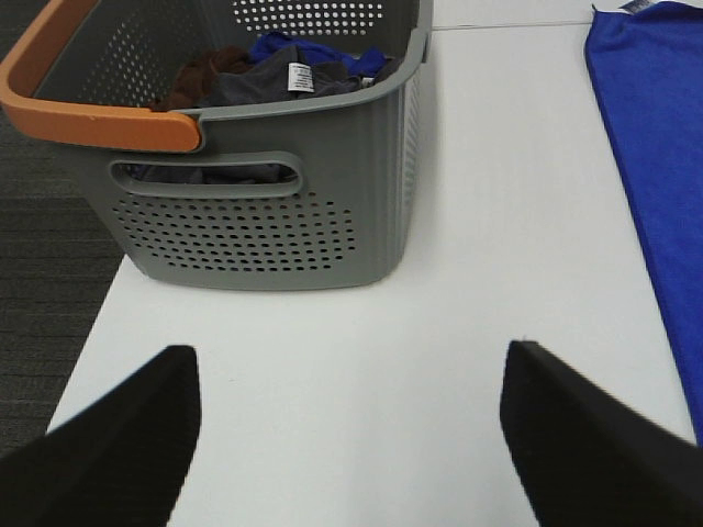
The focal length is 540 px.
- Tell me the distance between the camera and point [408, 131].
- 14.4 in
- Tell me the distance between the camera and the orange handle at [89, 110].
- 11.9 in
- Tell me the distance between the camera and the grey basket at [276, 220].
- 14.5 in
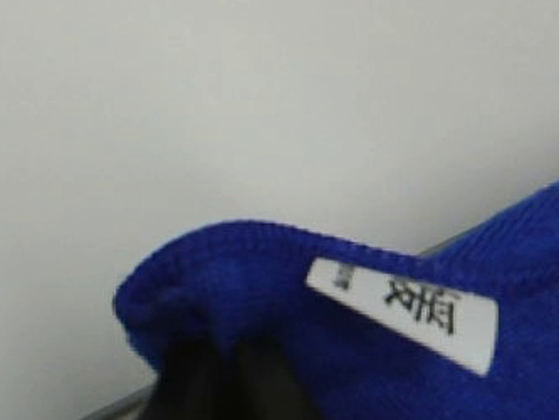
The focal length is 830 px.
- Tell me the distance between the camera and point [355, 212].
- 8.9 in
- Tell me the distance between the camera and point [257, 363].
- 4.3 in
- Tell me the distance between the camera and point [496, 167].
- 9.4 in
